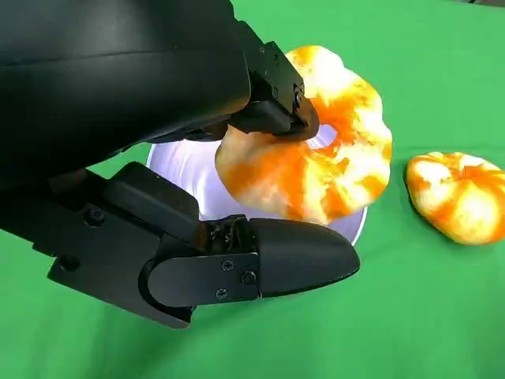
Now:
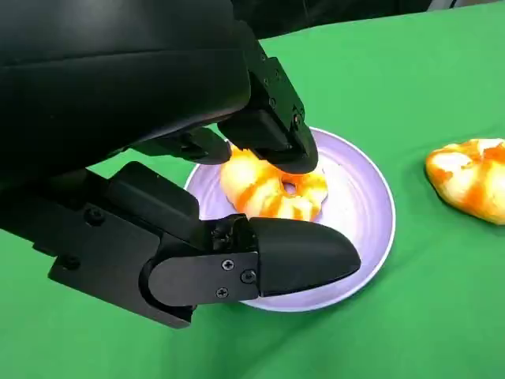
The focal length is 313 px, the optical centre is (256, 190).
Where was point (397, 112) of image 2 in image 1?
[393, 106]
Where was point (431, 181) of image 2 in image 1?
[407, 187]
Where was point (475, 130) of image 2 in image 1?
[461, 143]
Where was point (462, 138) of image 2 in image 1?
[447, 149]
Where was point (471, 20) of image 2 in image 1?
[490, 24]
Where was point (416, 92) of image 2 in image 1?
[417, 90]
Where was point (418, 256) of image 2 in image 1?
[377, 257]
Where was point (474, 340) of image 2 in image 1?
[405, 343]
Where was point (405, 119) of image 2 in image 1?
[400, 116]
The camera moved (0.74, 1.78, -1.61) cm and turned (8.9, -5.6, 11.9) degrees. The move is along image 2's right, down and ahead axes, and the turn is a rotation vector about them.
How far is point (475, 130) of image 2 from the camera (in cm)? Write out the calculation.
Same point in image 1: (461, 143)
Lens distortion: small
Without the rotation = (461, 143) rotated by (-8.9, 5.6, -11.9) degrees = (492, 144)
Parallax in x = 492 − 475 = 17 px
Pixels from centre = 492 − 256 = 236 px
Depth = (focal length × move right − pixels from centre × move ahead) / parallax = (313 × 0.74 − 236 × (-1.61)) / 17 = (231.62 − (-379.96)) / 17 = 611.58 / 17 = 36.0 cm
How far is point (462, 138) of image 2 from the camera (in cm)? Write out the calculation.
Same point in image 1: (447, 149)
Lens distortion: small
Without the rotation = (447, 149) rotated by (-8.9, 5.6, -11.9) degrees = (479, 153)
Parallax in x = 479 − 462 = 17 px
Pixels from centre = 479 − 256 = 223 px
Depth = (focal length × move right − pixels from centre × move ahead) / parallax = (313 × 0.74 − 223 × (-1.61)) / 17 = (231.62 − (-359.03)) / 17 = 590.65 / 17 = 34.7 cm
